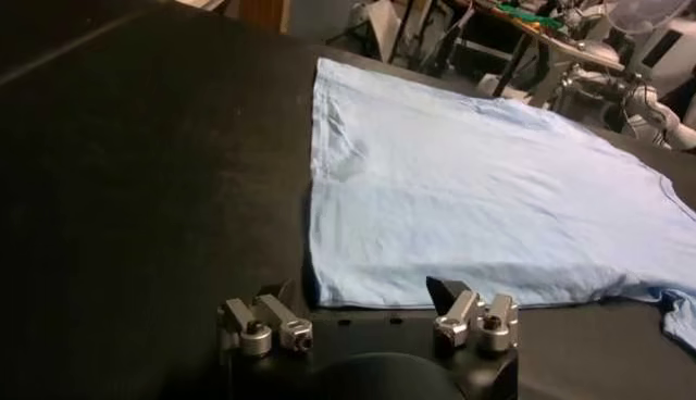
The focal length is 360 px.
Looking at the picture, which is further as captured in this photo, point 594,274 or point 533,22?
point 533,22

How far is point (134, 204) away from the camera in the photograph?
0.789 ft

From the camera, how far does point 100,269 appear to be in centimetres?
20.0

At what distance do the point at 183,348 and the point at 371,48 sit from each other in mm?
3454

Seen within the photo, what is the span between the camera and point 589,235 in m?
0.376

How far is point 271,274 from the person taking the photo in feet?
0.753

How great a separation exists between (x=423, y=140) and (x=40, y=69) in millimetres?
393

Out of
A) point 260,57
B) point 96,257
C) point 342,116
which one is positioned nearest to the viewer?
point 96,257

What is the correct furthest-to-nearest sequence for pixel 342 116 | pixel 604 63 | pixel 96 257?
1. pixel 604 63
2. pixel 342 116
3. pixel 96 257

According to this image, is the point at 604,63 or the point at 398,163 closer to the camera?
the point at 398,163

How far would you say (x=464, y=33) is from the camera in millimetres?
3746

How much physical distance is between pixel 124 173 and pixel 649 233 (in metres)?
0.549

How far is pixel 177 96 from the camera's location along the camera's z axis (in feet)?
1.172

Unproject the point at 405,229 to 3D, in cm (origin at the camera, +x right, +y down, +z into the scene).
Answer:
(4.7, 2.4, 29.6)

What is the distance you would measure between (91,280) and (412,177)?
27.5 centimetres

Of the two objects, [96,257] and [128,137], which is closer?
[96,257]

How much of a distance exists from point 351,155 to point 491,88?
9.413ft

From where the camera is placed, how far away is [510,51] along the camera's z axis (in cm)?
365.3

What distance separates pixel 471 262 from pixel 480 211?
84 millimetres

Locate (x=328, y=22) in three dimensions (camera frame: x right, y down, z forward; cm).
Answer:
(-20.9, -190.5, 378.3)

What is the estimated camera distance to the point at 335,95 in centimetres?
46.0

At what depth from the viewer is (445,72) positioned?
11.637 ft

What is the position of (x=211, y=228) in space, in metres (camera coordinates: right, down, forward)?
(-0.094, 0.019, 0.244)
